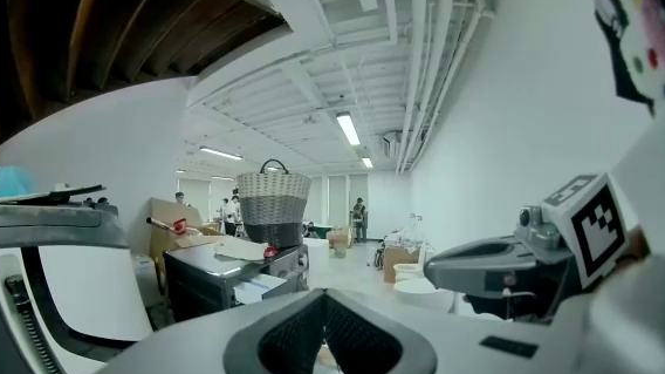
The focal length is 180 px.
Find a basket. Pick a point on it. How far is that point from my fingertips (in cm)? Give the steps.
Where the fingertips would meet: at (331, 283), depth ≈ 11.0 cm
Basket: at (274, 197), depth ≈ 89.5 cm
Ahead = object depth - fingertip depth = 89.5 - 11.0 = 78.5 cm
Right of the fingertips ≈ -23.9 cm
Down from the fingertips ≈ -7.8 cm
Distance = √(ahead² + right² + down²) = √(78.5² + (-23.9)² + (-7.8)²) = 82.4 cm
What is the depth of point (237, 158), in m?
4.186
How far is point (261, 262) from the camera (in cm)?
69.6
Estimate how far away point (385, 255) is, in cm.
285.0
